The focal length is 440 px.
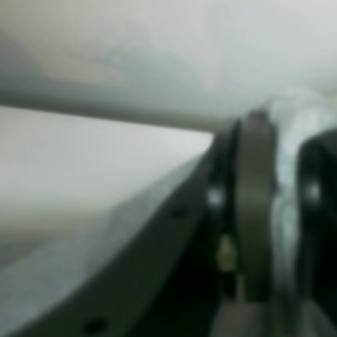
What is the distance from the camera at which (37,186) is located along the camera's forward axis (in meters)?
0.644

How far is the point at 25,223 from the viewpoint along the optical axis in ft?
1.993

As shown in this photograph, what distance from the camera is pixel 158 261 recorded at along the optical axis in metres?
0.073

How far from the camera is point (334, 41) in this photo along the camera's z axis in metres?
0.487

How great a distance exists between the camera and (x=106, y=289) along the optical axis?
0.069m

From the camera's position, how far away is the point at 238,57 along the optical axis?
570 millimetres

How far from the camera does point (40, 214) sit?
611mm

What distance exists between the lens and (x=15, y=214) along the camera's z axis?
622 mm

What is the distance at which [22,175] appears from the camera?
0.666 m

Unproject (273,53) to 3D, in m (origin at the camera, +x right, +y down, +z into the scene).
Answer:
(0.132, -0.147, 0.538)
